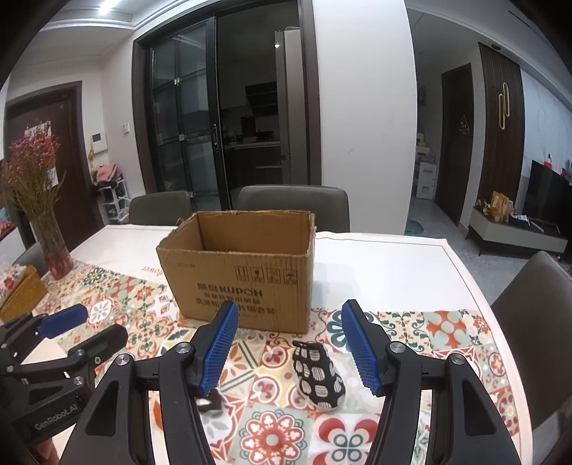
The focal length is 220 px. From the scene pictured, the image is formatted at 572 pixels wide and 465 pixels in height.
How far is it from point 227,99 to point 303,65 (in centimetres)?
259.4

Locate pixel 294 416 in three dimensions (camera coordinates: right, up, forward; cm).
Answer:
(0.6, -21.5, 21.9)

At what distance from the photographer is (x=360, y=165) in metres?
1.244

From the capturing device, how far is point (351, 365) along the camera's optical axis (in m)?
0.281

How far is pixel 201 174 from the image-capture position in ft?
5.406

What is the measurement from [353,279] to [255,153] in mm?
3277

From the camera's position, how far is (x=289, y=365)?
290 mm

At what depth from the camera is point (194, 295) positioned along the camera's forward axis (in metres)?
0.326

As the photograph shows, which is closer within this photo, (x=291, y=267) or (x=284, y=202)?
(x=291, y=267)

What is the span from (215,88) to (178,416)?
173.8 cm

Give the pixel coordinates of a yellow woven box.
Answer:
(20, 297)

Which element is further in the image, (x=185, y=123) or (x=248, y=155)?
(x=248, y=155)

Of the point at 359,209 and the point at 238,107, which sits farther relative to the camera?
the point at 238,107

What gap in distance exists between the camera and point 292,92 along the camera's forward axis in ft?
4.142

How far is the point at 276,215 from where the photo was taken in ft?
1.295

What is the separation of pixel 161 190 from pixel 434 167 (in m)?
3.656

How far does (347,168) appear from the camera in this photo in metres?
1.274

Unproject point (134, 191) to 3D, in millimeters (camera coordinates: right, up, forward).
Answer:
(-1519, 535, 1724)
